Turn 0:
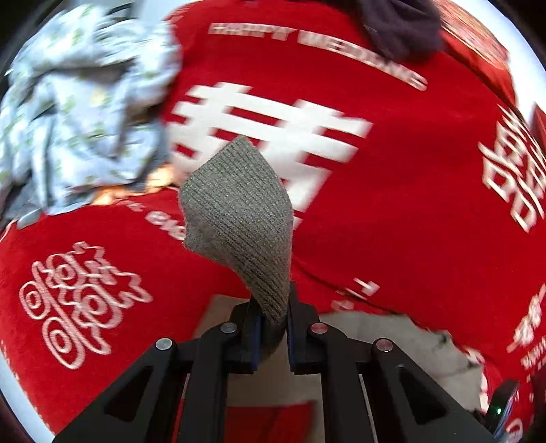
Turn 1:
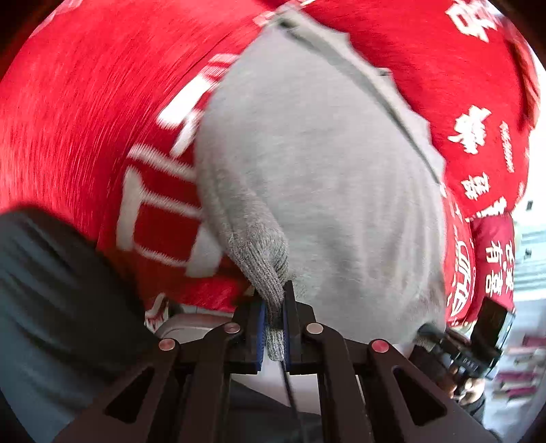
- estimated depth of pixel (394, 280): 176 millimetres
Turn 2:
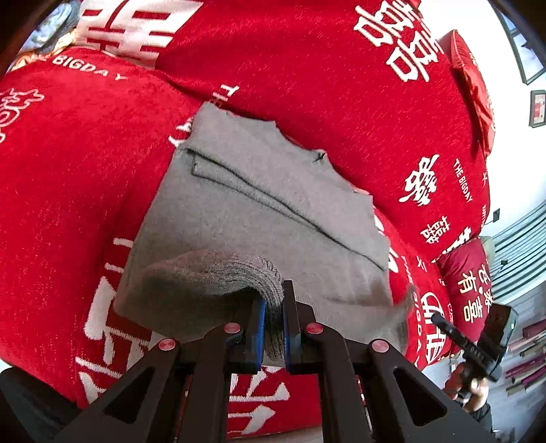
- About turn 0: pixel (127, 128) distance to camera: 287 millimetres
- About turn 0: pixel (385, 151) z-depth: 268 millimetres
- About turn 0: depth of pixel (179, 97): 354 millimetres
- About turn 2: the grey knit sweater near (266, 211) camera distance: 247 millimetres
